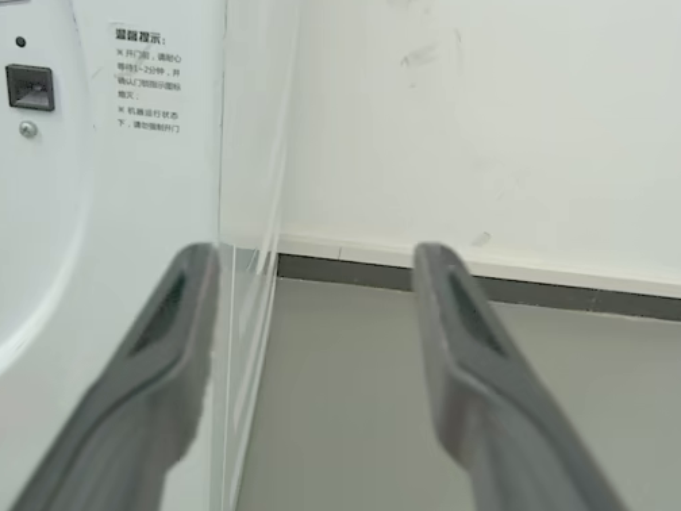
distance camera the spot at [243, 118]
1. 114 cm 2. 66 cm 3. 38 cm
3
Depth to the spot at [342, 81], please.
1. 149 cm 2. 92 cm
2
What's the distance to the spot at [62, 390] from the camera position?
1. 40 cm 2. 99 cm 3. 63 cm
1
distance from the spot at [243, 118] to the spot at [396, 403]?
1. 31 cm 2. 57 cm
2
How far is it from the spot at [416, 191] over to the spot at [173, 372]?
1. 52 cm 2. 292 cm 3. 92 cm 4. 164 cm
3
Given the spot at [331, 180] and the spot at [173, 372], return the one closer to the camera.
1. the spot at [173, 372] 2. the spot at [331, 180]
1
What's the difference between how far the spot at [416, 191] is and how far the spot at [396, 403] is from the camera?
1. 20 cm 2. 14 cm
2
